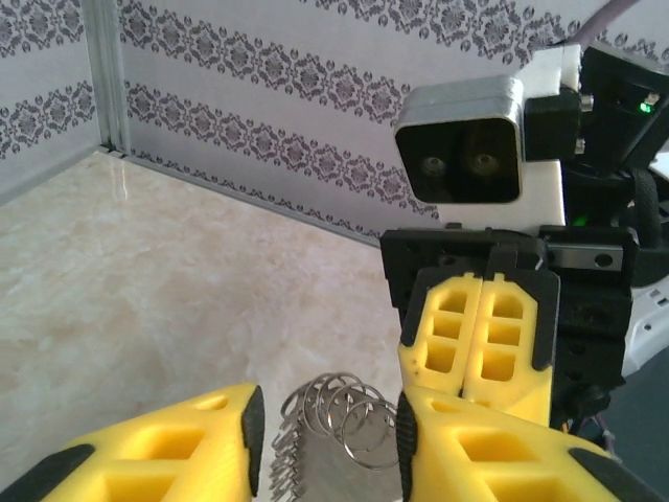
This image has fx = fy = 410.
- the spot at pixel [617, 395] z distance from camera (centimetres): 55
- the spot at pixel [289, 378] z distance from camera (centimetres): 47
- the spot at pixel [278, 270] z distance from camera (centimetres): 60
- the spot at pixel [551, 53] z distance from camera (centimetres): 14
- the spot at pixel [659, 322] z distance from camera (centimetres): 36
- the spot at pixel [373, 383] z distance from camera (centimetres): 49
